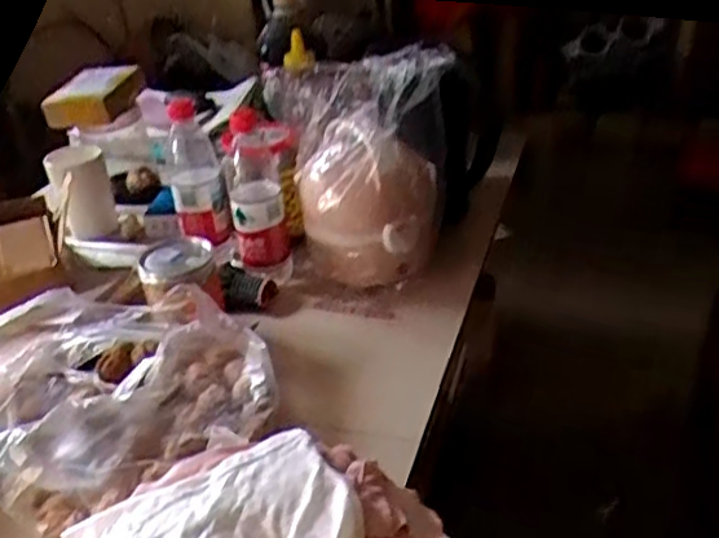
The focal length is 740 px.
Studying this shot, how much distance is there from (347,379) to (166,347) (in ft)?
0.683

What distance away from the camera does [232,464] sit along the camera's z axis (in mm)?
584

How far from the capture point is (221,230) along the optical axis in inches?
37.41

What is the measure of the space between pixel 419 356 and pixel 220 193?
0.320 m

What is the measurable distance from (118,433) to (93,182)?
466 millimetres

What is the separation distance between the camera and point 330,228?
828mm

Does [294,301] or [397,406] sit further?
[294,301]

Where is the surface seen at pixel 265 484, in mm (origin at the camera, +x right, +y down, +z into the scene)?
(-71, 164, 564)

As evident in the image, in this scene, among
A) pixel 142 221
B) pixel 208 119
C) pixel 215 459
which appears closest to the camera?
pixel 215 459

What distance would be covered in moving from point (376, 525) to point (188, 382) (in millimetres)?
287

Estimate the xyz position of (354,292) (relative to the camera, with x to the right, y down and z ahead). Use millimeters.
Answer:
(-5, 28, 872)

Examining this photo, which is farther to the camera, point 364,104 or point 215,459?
point 364,104

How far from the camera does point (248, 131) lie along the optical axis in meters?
0.849

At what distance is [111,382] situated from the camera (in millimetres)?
752

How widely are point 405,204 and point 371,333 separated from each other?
0.509 ft

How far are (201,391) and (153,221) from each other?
14.33 inches

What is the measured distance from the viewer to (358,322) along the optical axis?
2.718ft

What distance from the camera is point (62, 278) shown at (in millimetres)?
863

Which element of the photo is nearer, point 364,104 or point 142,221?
point 364,104

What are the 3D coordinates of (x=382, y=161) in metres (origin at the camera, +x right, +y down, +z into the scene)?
(0.025, -0.120, 0.821)

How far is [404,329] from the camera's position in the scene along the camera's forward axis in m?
0.835

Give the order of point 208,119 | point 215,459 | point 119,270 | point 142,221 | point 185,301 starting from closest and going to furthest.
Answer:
point 215,459
point 185,301
point 119,270
point 142,221
point 208,119

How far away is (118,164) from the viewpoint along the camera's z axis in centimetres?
113.6
